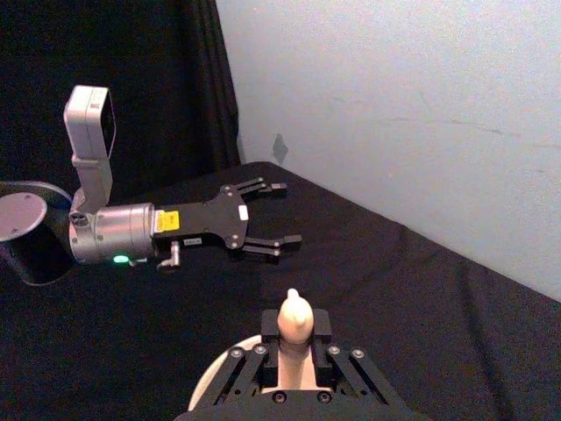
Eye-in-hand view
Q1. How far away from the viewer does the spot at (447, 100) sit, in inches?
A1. About 16.8 in.

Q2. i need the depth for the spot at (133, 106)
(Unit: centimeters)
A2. It's 84.7 cm away.

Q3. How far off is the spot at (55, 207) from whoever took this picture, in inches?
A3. Its depth is about 13.2 in.

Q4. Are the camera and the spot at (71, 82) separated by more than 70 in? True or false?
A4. False.

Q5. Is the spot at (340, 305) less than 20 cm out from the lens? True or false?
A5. False.

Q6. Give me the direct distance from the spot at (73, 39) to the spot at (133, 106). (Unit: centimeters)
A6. Roughly 18.0 cm.

